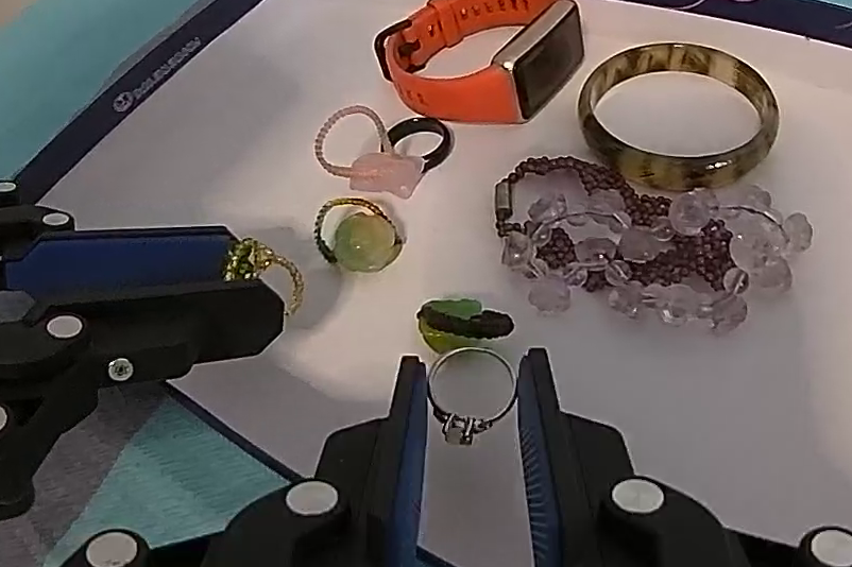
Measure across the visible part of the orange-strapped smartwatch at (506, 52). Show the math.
Real span ≈ 6.9 cm
Edges: (376, 52), (582, 52)
Span in the image = 582 - 376 = 206 px
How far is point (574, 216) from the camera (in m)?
0.167
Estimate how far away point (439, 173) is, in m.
0.194
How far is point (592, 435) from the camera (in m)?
0.095
